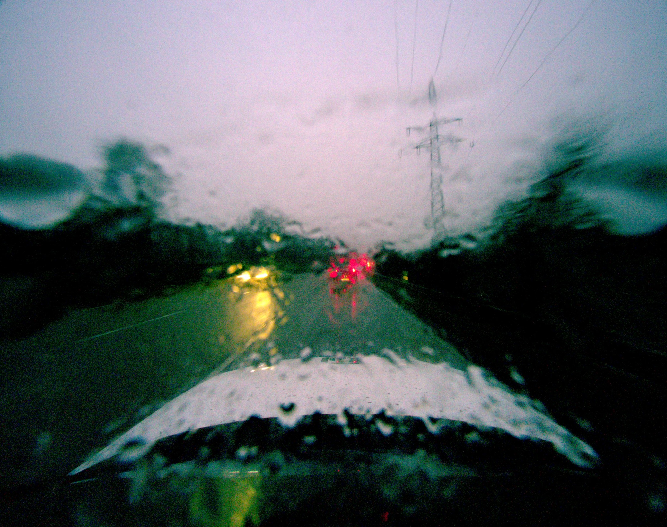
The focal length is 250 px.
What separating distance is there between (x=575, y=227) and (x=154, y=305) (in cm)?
1472

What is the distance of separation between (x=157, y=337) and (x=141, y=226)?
49.5 ft

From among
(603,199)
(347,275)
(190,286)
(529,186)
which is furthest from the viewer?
(190,286)

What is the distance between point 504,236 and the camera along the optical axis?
9477 mm

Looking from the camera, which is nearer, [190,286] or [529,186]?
[529,186]

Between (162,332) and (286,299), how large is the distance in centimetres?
530

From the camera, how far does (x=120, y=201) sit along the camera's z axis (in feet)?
50.7

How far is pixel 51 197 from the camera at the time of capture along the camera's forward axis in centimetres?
2171

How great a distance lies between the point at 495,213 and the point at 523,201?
2122 mm

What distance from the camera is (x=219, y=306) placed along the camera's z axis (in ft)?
30.6

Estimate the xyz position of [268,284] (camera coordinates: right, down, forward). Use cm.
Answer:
(-519, 164, 1856)

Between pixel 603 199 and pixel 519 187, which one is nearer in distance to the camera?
pixel 603 199

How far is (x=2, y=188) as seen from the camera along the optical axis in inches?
762

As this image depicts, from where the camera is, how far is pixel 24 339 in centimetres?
540

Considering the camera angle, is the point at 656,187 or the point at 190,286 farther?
the point at 190,286

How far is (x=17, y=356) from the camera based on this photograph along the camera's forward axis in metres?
4.39

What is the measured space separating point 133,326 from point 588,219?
13.0 meters

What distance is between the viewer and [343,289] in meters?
15.6

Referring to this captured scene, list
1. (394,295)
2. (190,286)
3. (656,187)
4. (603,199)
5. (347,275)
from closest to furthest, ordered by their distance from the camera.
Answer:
1. (656,187)
2. (603,199)
3. (394,295)
4. (347,275)
5. (190,286)

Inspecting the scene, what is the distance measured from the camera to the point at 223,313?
311 inches

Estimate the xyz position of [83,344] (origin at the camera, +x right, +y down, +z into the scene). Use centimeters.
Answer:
(-511, 163, 500)

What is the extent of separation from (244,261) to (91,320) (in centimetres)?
1803

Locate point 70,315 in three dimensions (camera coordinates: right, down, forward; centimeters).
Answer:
(-884, 174, 823)
